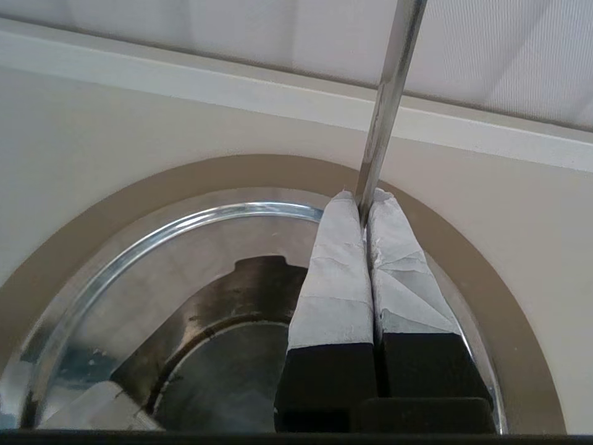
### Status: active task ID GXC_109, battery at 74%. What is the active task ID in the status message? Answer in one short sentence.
The active task ID is GXC_109.

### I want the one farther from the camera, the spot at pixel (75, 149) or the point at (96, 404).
I'd go with the spot at pixel (75, 149).

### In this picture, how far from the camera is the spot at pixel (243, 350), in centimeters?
22.4 centimeters.

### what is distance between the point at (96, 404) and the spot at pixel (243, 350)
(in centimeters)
Somewhere around 7.4 centimeters.

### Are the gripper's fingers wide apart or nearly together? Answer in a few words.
nearly together

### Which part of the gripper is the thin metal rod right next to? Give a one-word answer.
fingers

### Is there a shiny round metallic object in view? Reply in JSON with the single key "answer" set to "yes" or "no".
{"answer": "yes"}

